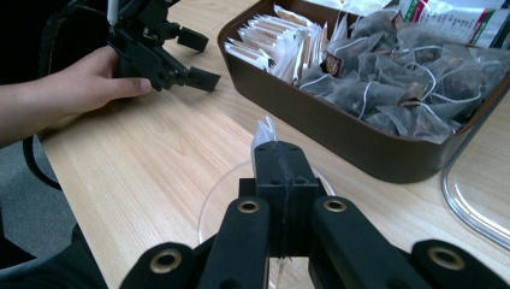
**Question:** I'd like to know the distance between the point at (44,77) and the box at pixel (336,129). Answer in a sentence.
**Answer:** My estimate is 13 inches.

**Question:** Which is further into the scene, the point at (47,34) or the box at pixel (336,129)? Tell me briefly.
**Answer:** the point at (47,34)

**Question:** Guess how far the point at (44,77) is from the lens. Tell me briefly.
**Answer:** Looks like 12 inches.

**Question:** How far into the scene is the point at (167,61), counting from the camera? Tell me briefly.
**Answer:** Approximately 11 inches.

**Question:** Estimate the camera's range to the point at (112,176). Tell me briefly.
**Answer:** About 11 inches from the camera.

